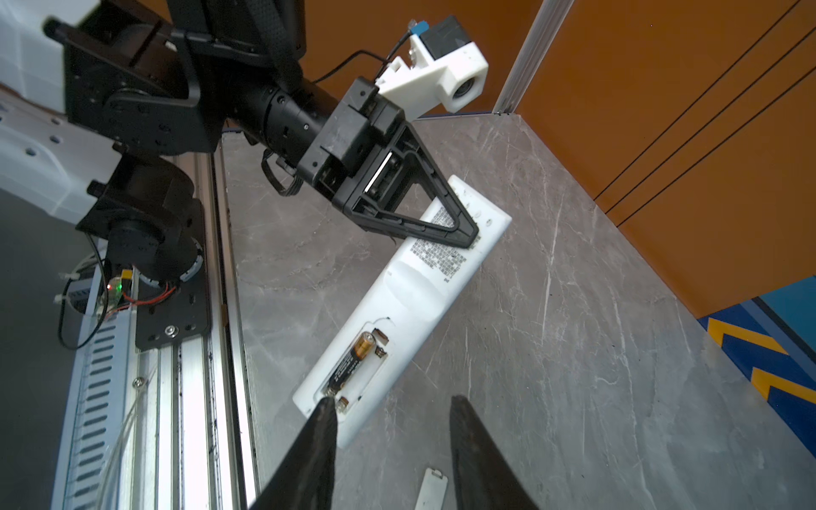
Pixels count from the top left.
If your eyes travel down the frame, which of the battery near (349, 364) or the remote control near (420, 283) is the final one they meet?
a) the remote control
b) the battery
b
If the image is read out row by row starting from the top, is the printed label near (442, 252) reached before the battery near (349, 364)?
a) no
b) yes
b
